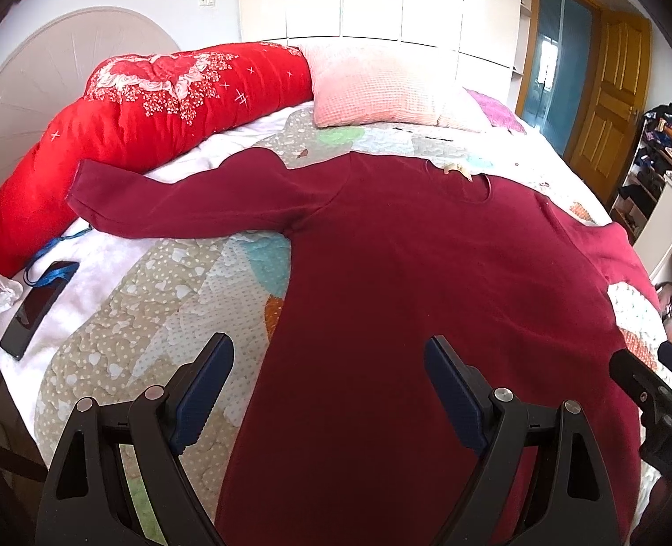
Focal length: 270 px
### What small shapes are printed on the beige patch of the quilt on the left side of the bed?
The beige patch is printed with small pale hearts and dots.

### From where this photo was taken, how far away is the pink pillow at (377, 86)?
43.7cm

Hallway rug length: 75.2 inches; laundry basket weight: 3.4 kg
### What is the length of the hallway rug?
75.2 inches

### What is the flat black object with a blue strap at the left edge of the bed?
A mobile phone

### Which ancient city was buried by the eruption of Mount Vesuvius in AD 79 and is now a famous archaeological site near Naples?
The city was Pompeii.

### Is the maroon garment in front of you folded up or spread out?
The maroon garment is spread out on the bed.

